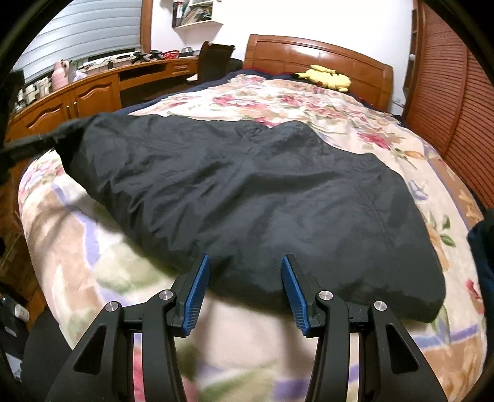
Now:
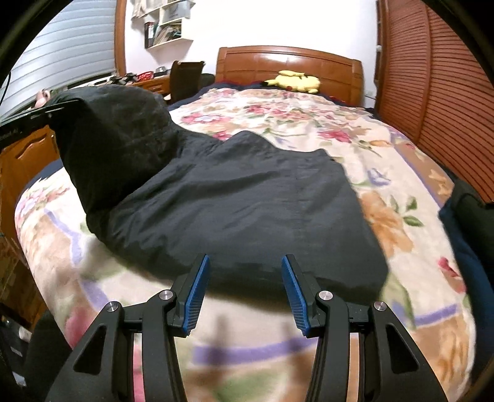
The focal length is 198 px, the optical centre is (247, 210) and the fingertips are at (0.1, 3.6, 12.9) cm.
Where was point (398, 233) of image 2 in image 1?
[438, 250]
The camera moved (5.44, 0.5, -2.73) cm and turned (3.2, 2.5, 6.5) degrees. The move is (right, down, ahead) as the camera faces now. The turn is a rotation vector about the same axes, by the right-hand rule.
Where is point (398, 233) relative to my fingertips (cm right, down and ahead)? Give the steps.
Same point in image 1: (438, 250)
Lens distortion: too large to triangulate
Depth ≈ 18.8 cm
Right of the camera ≈ 18.5 cm
Down from the camera ≈ 2.8 cm
From the fingertips = (right, down, depth) - fingertips = (18.5, 2.8, 18.8) - (0.1, 3.6, 12.9) = (18.4, -0.8, 5.9) cm
Between the fingers? no
